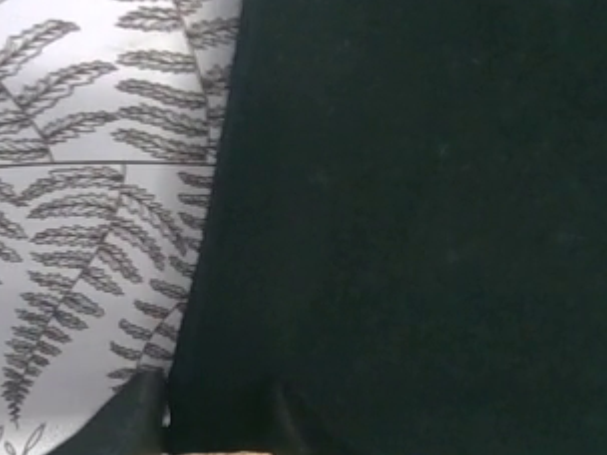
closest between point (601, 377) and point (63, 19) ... point (63, 19)
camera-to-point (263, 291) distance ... 5.4 in
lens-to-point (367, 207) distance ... 5.2 in
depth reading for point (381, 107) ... 4.9 in
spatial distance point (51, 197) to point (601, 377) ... 4.3 in
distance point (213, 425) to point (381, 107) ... 2.6 in
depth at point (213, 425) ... 5.8 in
